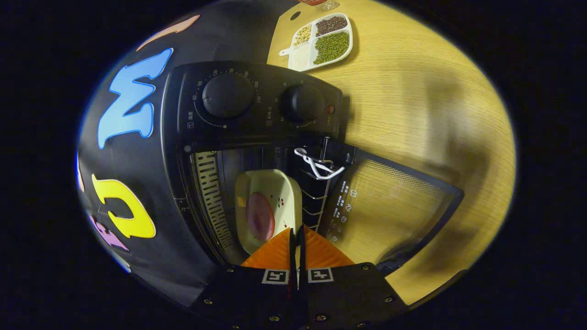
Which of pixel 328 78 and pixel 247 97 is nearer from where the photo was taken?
pixel 247 97

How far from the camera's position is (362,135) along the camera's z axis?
0.15 metres

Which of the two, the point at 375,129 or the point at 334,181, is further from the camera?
the point at 334,181

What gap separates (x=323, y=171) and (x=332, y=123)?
0.205 ft

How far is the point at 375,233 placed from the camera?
14.0 cm

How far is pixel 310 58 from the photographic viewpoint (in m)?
0.17

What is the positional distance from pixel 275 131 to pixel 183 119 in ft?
0.25

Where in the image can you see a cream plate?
[284, 190]

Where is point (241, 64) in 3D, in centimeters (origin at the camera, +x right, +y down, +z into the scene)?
(-4.1, -9.1, 7.9)

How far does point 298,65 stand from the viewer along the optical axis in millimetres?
199

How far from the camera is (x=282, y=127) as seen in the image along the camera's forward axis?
121 millimetres

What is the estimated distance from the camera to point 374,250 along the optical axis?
13.7 cm

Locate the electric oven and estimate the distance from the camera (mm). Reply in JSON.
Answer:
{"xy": [256, 114], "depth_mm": 104}

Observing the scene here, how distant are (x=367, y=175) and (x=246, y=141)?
12.9 cm

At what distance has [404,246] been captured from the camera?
105mm

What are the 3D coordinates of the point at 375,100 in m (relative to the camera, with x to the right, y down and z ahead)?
(0.087, -0.084, 0.124)

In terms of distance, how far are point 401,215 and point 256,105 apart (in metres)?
0.18

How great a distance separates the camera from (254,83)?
92mm

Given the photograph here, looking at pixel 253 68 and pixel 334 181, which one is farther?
pixel 334 181
